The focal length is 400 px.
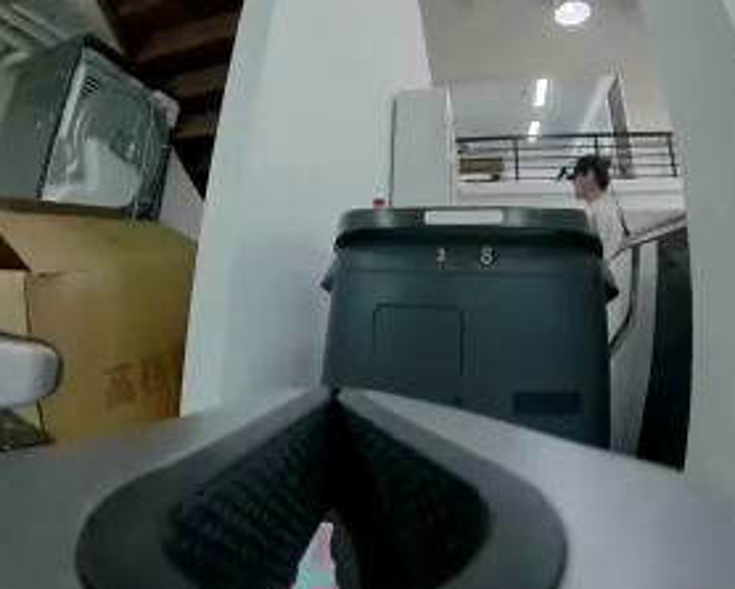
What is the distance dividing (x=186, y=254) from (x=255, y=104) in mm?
433

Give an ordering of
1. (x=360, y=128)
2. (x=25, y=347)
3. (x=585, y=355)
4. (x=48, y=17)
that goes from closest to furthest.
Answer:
(x=25, y=347)
(x=585, y=355)
(x=360, y=128)
(x=48, y=17)

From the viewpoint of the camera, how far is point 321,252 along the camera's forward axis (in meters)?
1.106

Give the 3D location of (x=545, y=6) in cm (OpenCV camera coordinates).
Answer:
(297.2, -439.7, 500.6)

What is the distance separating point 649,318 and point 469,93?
607.0 centimetres

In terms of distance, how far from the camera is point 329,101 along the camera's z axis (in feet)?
3.508

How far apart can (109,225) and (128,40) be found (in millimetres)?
1640

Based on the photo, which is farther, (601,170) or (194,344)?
(601,170)

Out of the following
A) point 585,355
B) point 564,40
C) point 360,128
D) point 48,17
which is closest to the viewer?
point 585,355

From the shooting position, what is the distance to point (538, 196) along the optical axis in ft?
16.957

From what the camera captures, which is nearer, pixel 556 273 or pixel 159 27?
pixel 556 273

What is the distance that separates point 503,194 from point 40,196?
531.9 centimetres

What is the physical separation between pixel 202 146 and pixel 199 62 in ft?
1.878

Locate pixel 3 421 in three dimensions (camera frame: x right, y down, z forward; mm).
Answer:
(-635, 265, 565)

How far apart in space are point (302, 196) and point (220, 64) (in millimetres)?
1474

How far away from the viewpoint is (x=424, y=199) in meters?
1.772

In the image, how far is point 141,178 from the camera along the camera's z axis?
139.5 cm

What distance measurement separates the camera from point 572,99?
5.398 meters

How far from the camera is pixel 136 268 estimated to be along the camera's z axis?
2.510 ft

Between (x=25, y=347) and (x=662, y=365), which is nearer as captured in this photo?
(x=25, y=347)

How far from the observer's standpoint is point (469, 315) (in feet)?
2.244

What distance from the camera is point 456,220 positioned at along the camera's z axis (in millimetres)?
640

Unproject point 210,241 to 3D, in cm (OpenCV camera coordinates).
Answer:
(-30.5, -9.5, 73.4)
